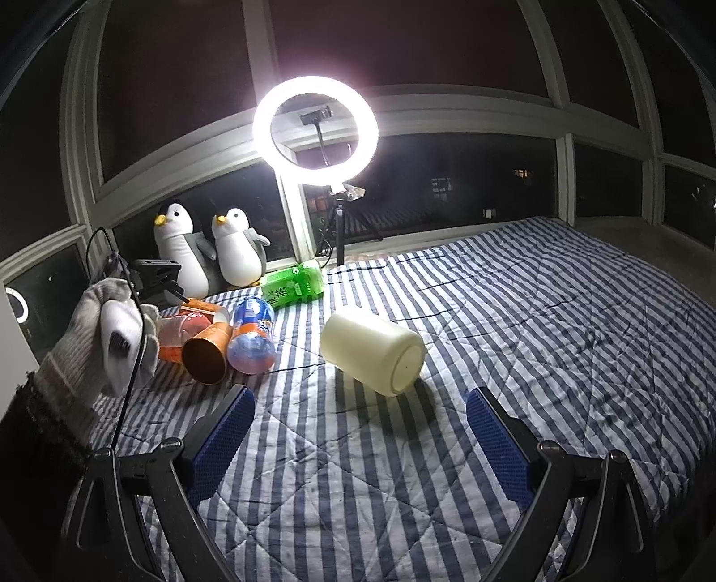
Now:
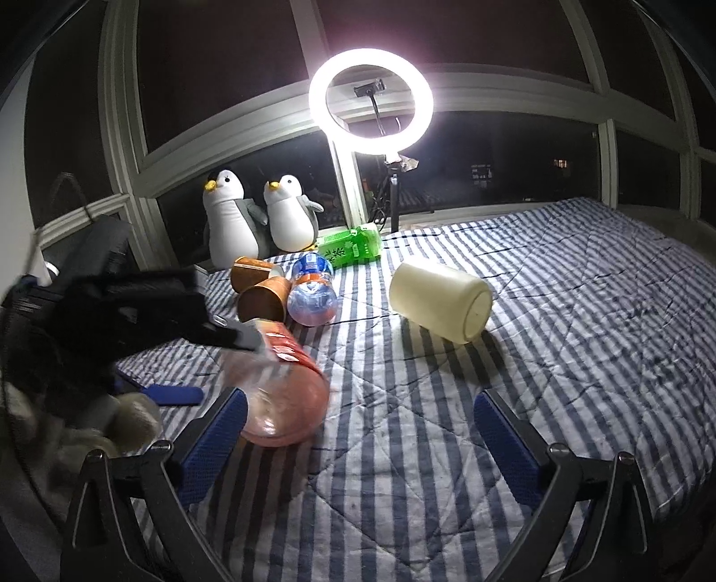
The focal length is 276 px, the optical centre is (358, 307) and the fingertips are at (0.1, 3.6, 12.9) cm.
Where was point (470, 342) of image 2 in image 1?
[402, 394]
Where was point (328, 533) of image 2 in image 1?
[268, 577]
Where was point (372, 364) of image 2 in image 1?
[305, 417]
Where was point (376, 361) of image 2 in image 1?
[309, 414]
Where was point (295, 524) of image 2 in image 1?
[240, 569]
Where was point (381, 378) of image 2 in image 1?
[313, 433]
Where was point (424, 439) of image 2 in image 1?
[351, 496]
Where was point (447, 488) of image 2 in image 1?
[371, 542]
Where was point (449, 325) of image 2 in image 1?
[377, 380]
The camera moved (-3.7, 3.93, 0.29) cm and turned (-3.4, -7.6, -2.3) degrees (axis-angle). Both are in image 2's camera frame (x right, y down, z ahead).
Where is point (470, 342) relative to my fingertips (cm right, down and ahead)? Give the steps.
Same point in image 1: (402, 394)
Lens distortion: small
With the camera's turn undone = (402, 394) rotated by (3.4, 7.6, 2.3) degrees = (436, 381)
Parallax in y = 381 - 342 = 39 px
Pixels from centre = 381 - 307 = 74 px
Depth = (focal length · move down - pixels from centre · move ahead) / parallax = (276 · 3.93 - 74 · 0.29) / 39 = (1084.68 - 21.46) / 39 = 1063.22 / 39 = 27.3 cm
Right of the camera ≈ 11.8 cm
Down from the camera ≈ 3.7 cm
Offset = (right, down, depth) - fingertips = (11.8, 3.7, 27.3) - (0.1, 3.6, 12.9) = (11.7, 0.1, 14.4) cm
Would the fingertips close on that exact spot? no
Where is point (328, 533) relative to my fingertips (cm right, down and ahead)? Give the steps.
Same point in image 1: (268, 577)
Lens distortion: too large to triangulate
Depth ≈ 13.6 cm
Right of the camera ≈ -2.0 cm
Down from the camera ≈ 14.9 cm
Offset = (right, down, depth) - fingertips = (-2.0, 14.9, 13.6) - (0.1, 3.6, 12.9) = (-2.1, 11.3, 0.7) cm
Would the fingertips close on that exact spot? no
